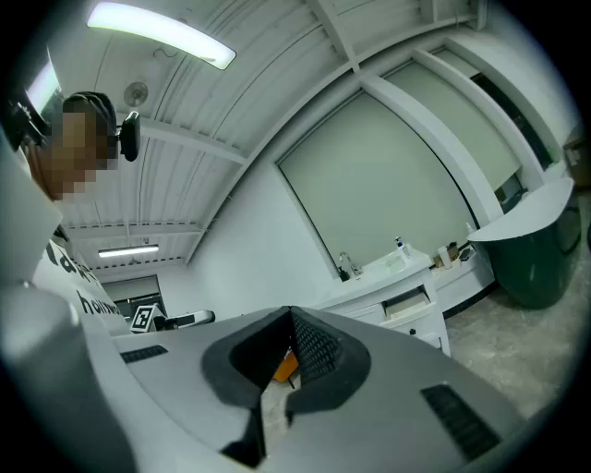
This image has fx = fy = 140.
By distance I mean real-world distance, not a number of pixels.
The distance from point [353, 114] to point [319, 147] is 0.51 metres.
In this image, the depth of point [208, 163] is roughly 1.43 metres.
The camera is separated from point [239, 213] by 1.90 metres.
From where the picture was taken, point [399, 309] is about 0.65 metres away.
The z-distance from the camera to point [384, 216] is 1.07 metres.
Of point [213, 232] and point [353, 114], the shallower in depth is point [353, 114].
